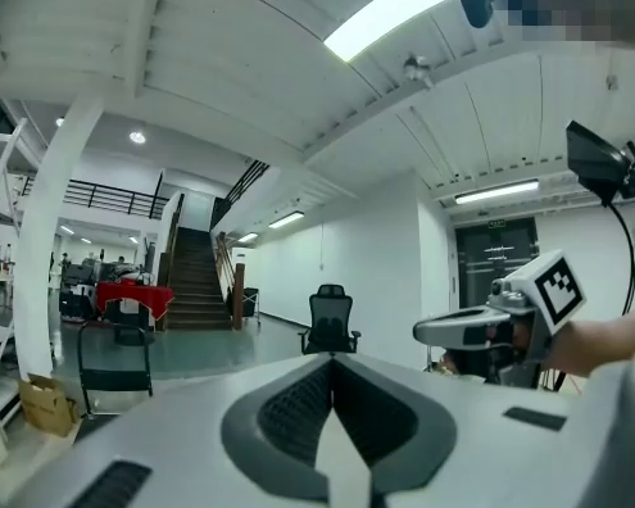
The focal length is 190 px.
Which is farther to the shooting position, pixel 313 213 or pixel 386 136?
pixel 313 213

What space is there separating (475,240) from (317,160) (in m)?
3.991

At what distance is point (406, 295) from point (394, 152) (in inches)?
73.26

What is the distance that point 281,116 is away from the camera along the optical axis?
5.800ft

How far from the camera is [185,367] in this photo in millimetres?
1607

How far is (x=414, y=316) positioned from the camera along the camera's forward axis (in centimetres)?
217.1

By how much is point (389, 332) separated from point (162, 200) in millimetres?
8234

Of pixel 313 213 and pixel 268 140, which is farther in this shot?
pixel 313 213

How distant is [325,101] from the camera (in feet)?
5.131

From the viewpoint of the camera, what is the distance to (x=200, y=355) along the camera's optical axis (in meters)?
1.971

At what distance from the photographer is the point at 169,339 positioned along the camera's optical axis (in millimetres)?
2330

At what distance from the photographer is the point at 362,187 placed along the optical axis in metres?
3.098

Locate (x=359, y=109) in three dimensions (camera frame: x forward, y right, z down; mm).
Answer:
(1617, 393, -1426)

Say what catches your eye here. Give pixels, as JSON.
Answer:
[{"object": "cart handle", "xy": [114, 359]}]

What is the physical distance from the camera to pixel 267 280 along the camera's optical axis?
531.7cm

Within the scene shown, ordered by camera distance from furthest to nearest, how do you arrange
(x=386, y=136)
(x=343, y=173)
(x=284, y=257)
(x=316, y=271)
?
(x=284, y=257)
(x=316, y=271)
(x=343, y=173)
(x=386, y=136)

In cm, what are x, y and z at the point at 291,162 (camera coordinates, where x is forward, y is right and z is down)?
(228.2, -32.9, -114.4)

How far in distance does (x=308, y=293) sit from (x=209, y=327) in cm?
200.4
